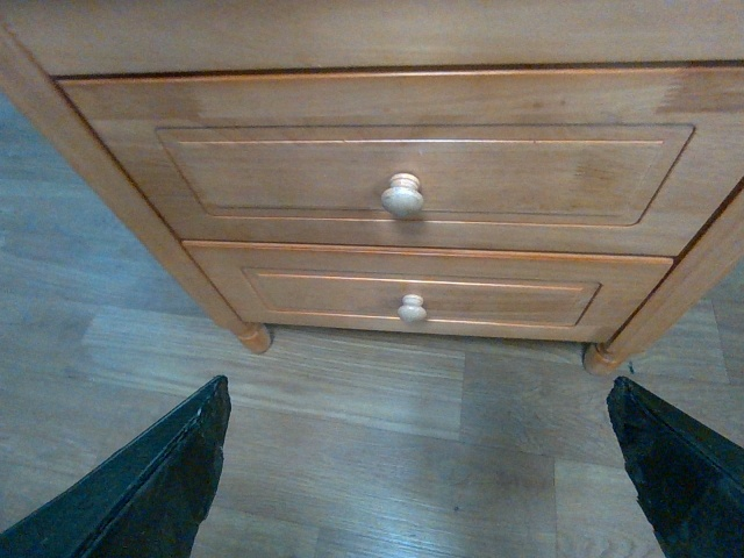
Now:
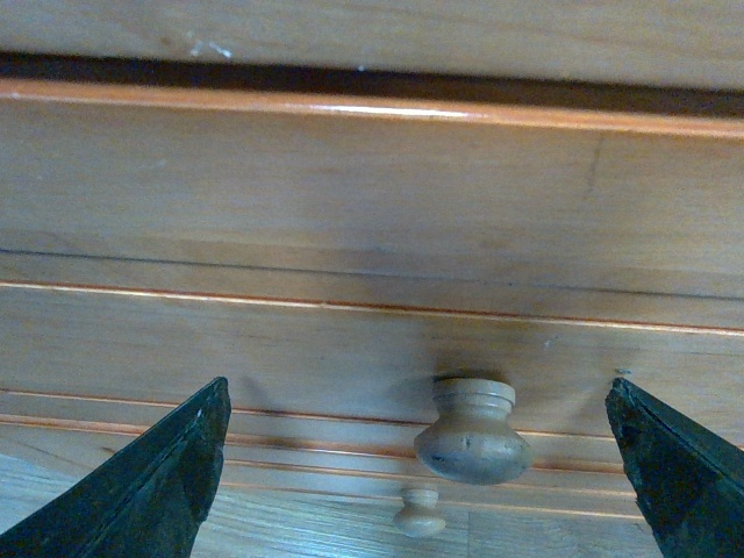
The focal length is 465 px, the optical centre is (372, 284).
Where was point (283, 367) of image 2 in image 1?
[331, 176]
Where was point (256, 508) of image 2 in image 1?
[319, 359]
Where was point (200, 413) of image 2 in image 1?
on the gripper
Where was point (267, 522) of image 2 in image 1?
[326, 367]
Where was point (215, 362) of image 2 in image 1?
[307, 175]
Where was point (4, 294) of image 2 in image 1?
[243, 146]
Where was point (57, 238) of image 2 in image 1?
[268, 120]
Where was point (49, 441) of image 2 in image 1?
[216, 263]
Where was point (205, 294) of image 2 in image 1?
[307, 139]
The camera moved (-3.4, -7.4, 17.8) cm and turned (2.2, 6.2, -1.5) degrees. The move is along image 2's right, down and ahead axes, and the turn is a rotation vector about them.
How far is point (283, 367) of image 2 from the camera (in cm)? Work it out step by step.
In image 1: (331, 176)
Lens distortion: small
Without the rotation = (331, 176) rotated by (-2.2, -6.2, 1.5) degrees = (283, 191)
Shift in y = 191 - 367 = -176 px
Pixels from centre = 191 - 284 = -93 px
Depth = (focal length * move down - pixels from centre * move ahead) / shift = (465 * (-7.4) - (-93) * 17.8) / (-176) = (-3441 - (-1655.4)) / (-176) = -1785.6 / (-176) = 10.1 cm
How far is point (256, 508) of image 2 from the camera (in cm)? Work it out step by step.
In image 1: (319, 359)
Lens distortion: small
Without the rotation = (319, 359) rotated by (-2.2, -6.2, 1.5) degrees = (264, 377)
Shift in y = 377 - 508 = -131 px
Pixels from centre = 377 - 284 = 93 px
Depth = (focal length * move down - pixels from centre * move ahead) / shift = (465 * (-7.4) - 93 * 17.8) / (-131) = (-3441 - 1655.4) / (-131) = -5096.4 / (-131) = 38.9 cm
